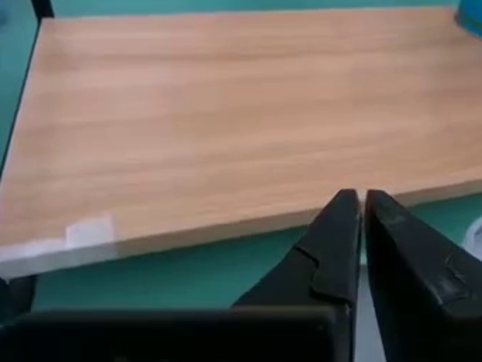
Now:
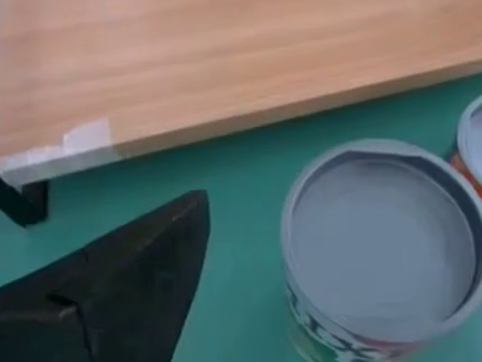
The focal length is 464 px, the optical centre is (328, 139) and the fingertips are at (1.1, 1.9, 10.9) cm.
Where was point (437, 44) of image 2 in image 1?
[436, 163]
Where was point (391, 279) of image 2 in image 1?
out of view
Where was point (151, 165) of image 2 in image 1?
[146, 266]
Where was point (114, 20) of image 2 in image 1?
[131, 120]
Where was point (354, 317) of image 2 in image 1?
out of view
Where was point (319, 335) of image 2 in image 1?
out of view
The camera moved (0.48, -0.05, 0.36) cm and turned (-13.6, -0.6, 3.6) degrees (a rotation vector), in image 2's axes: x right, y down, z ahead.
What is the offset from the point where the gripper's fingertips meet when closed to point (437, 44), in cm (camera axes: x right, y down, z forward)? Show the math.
Same point in image 1: (436, 163)
Lens distortion: small
With the camera's turn undone = (436, 163) rotated by (13.6, 0.6, -3.6) degrees = (441, 45)
Parallax in x = 441 − 437 = 4 px, too small to triangulate
Depth by eye ≈ 24.5 cm
Right of the camera = (x − centre x) × depth / focal length = (437 − 328) × 24.5 / 464 = 5.8 cm
Down from the camera = (y − centre y) × depth / focal length = (44 − 139) × 24.5 / 464 = -5.0 cm
Offset = (right, down, depth) − fingertips = (5.8, -5.0, 24.5) − (1.1, 1.9, 10.9) = (4.7, -6.9, 13.6) cm
Between the fingers? no
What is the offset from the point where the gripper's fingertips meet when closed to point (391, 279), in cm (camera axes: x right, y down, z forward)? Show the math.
Same point in image 1: out of view, so can't triangulate
Depth by eye ≈ 14.1 cm
Right of the camera = (x − centre x) × depth / focal length = (391 − 328) × 14.1 / 464 = 1.9 cm
Down from the camera = (y − centre y) × depth / focal length = (279 − 139) × 14.1 / 464 = 4.3 cm
Offset = (right, down, depth) − fingertips = (1.9, 4.3, 14.1) − (1.1, 1.9, 10.9) = (0.8, 2.4, 3.2) cm
Between the fingers? no
